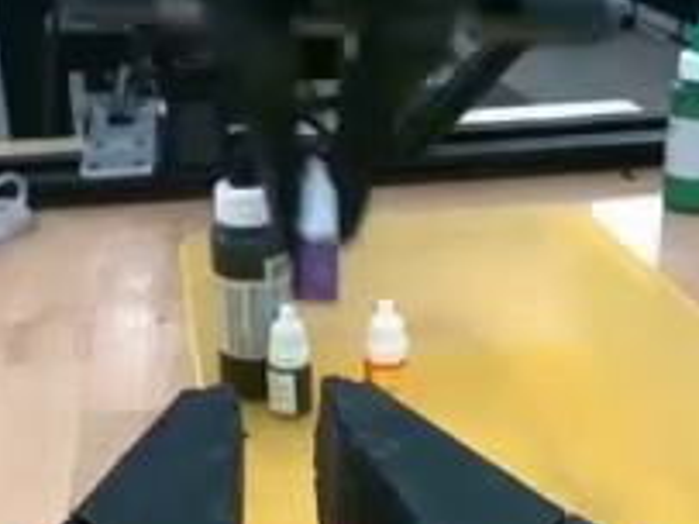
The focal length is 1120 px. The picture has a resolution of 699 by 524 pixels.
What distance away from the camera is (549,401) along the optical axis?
0.50 metres

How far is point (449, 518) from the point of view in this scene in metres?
0.08

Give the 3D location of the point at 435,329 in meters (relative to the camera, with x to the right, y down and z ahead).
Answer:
(0.038, 0.031, 0.543)

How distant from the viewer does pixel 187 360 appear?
53.8 centimetres

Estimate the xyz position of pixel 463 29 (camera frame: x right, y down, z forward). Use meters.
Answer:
(0.035, -0.075, 0.368)

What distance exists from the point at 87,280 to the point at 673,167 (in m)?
0.36

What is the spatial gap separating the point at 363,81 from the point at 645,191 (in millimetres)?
431

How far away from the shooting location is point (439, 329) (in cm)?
54.3

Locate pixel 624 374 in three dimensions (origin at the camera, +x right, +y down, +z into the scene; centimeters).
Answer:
(11.5, 4.8, 50.8)

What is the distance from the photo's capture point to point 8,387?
51.1 centimetres

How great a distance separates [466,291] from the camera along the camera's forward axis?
0.54 m

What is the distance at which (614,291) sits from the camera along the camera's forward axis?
20.17 inches

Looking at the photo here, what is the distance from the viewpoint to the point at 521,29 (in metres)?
0.38

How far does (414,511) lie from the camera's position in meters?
0.08

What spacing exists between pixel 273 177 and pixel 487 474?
0.31m
